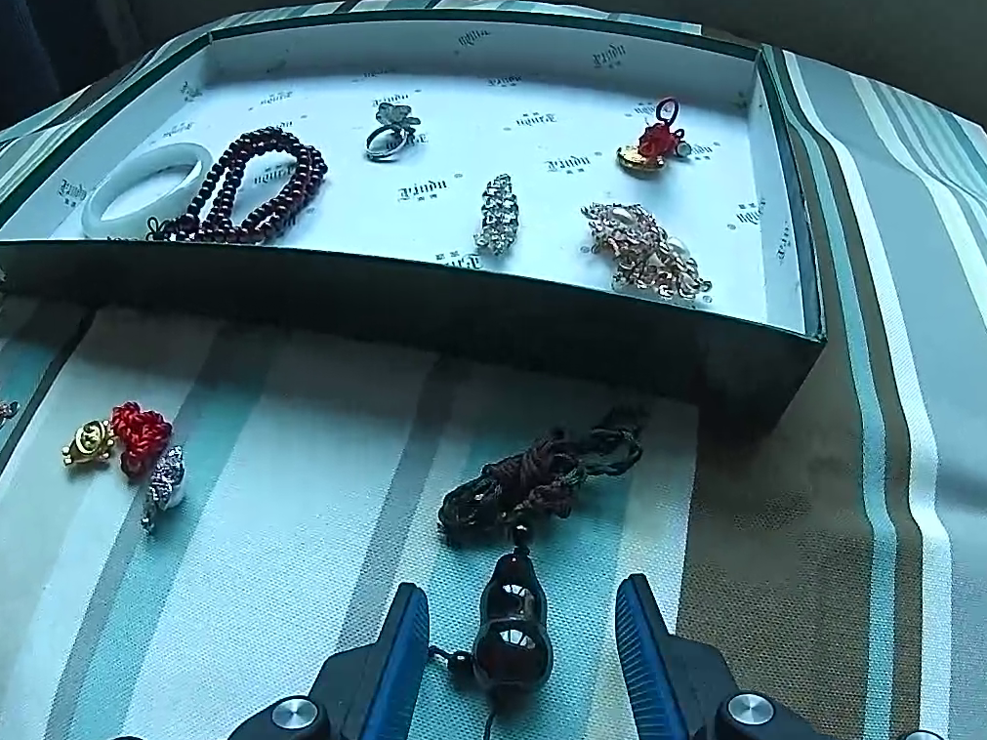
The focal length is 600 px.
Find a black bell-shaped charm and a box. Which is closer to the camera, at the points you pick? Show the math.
Black bell-shaped charm: pixel (513, 657), depth ~ 11.4 cm
Box: pixel (534, 98), depth ~ 25.8 cm
Compare the depths: 11.4 < 25.8
Closer: black bell-shaped charm
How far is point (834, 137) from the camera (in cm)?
27.6
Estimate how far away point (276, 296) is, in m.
0.16
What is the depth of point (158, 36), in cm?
64.1
